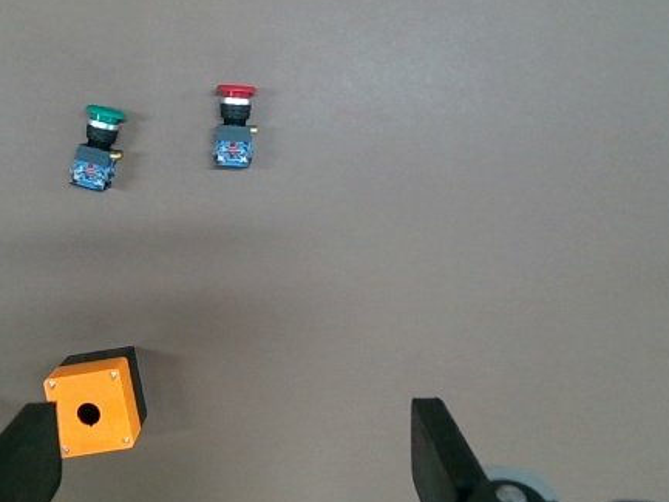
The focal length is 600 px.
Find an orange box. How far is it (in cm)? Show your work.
Pixel: (95, 390)
Opposite edges: (87, 354), (104, 451)
Span in the image = sqrt((104 - 87)^2 + (451 - 354)^2) = 98 px
Actual span ≈ 9.4 cm
Distance from the camera = focal length * actual span / span in the image = 600 * 9.4 / 98 = 57.6 cm
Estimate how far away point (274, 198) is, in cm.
60.0
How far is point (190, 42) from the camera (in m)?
0.584
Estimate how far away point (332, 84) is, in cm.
58.8
